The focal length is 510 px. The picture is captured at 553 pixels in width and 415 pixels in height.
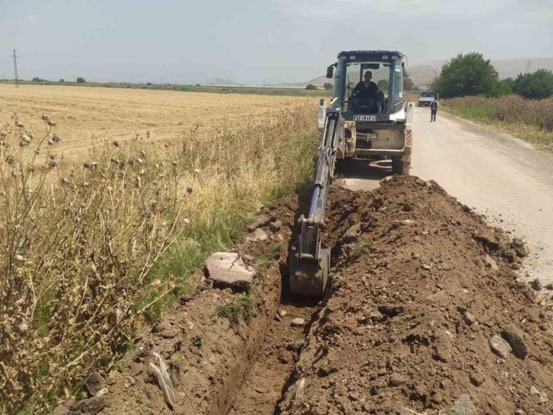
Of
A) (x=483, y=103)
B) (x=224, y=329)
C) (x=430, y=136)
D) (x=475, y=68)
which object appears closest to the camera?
(x=224, y=329)

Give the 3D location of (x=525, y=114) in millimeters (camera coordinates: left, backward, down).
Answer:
(-11515, -23545, -4297)

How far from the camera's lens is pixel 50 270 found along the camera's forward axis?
339cm

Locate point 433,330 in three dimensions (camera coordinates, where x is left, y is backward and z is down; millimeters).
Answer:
(-1206, -3920, 943)

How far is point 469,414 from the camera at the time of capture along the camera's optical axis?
317 cm

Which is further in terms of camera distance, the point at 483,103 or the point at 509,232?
the point at 483,103

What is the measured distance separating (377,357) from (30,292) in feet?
8.10

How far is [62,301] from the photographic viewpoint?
3462 millimetres

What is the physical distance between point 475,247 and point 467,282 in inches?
62.0

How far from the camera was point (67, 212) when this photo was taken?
144 inches

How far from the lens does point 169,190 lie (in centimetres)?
663

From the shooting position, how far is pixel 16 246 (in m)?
3.10

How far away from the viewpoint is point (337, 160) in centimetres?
1164

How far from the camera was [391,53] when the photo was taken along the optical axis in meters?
10.8

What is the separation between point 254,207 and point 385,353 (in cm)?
399

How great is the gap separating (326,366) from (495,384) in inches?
49.2

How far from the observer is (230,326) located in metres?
4.85

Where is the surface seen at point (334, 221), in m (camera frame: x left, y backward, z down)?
(-0.93, -8.23, 0.22)

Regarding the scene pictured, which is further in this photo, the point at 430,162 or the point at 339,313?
the point at 430,162

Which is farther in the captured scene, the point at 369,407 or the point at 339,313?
the point at 339,313

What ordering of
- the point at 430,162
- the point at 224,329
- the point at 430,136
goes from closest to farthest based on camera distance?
the point at 224,329 < the point at 430,162 < the point at 430,136

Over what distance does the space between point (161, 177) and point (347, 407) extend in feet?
8.80

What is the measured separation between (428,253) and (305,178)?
4.08 meters
